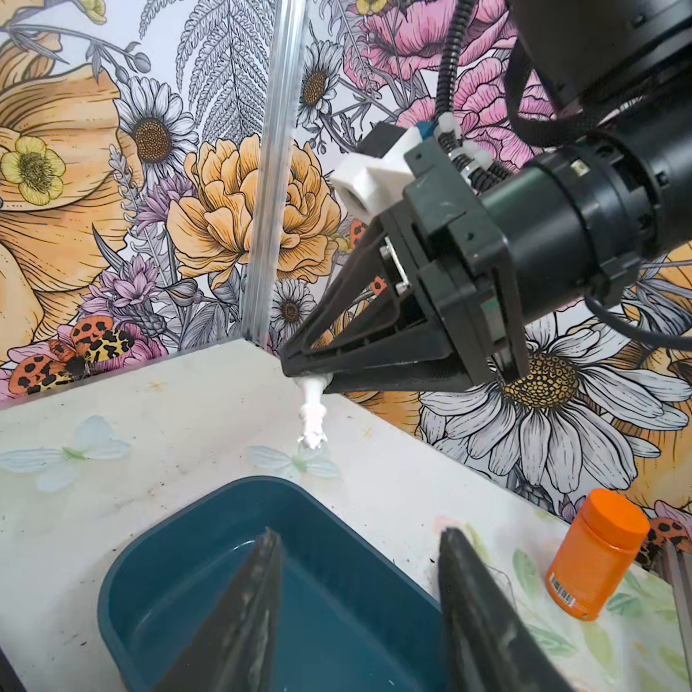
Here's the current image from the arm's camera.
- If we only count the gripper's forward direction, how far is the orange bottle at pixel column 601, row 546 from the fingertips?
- 16.9 centimetres.
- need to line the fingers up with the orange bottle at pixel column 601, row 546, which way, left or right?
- Right.
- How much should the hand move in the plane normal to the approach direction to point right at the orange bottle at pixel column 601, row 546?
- 21.9 centimetres to the right / 23.0 centimetres down.
